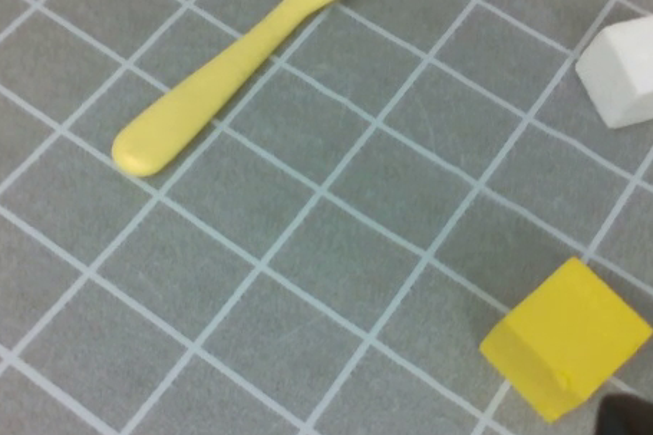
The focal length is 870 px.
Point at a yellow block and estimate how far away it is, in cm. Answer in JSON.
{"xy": [570, 335], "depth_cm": 30.4}
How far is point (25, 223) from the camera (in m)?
0.35
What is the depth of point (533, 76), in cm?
39.9
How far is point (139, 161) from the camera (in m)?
0.35
